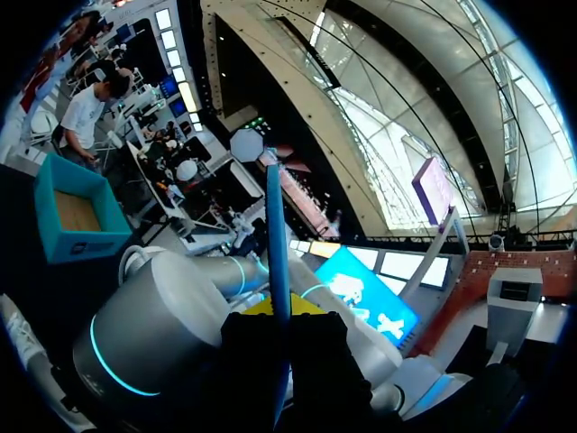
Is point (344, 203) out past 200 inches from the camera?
yes
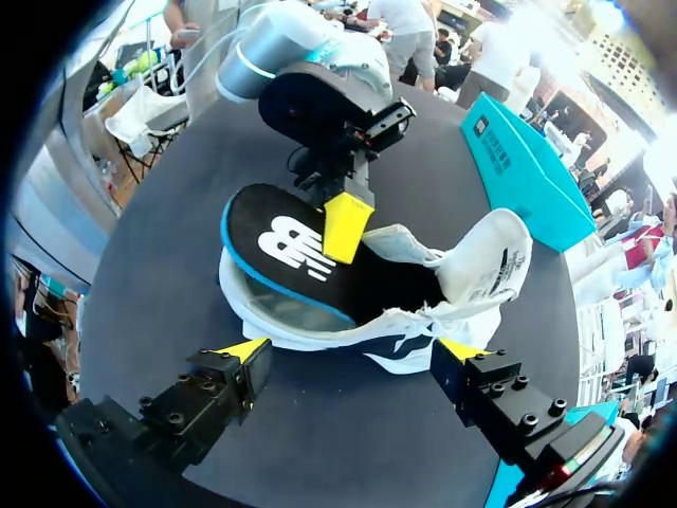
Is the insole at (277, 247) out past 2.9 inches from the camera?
yes
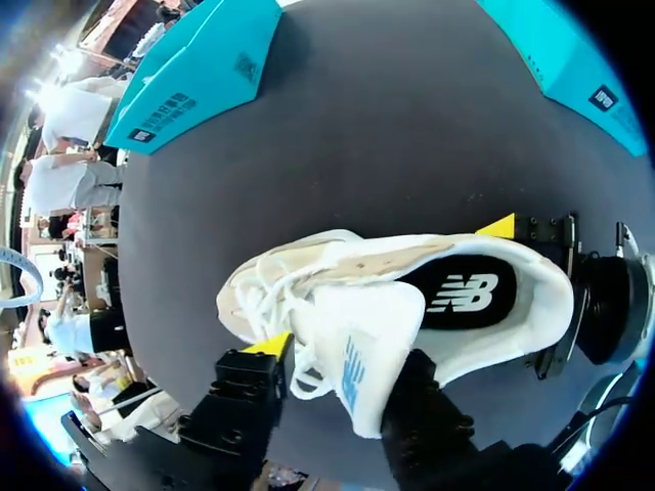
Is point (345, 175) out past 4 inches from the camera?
yes
